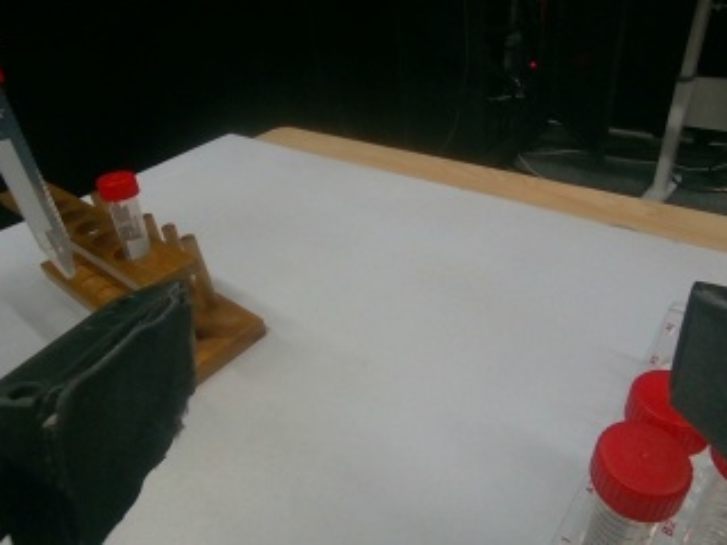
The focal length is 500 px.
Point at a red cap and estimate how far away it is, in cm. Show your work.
Location: (641, 468)
Opposite edges: (620, 511), (660, 429)
Span in pixels = sqrt((660 - 620)^2 + (511 - 429)^2) = 91 px
Physical span ≈ 2.2 cm
Depth = focal length * physical span / span in pixels = 500 * 2.2 / 91 = 12.1 cm
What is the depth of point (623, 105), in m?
1.989
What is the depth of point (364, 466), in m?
0.262
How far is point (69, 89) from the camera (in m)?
1.054
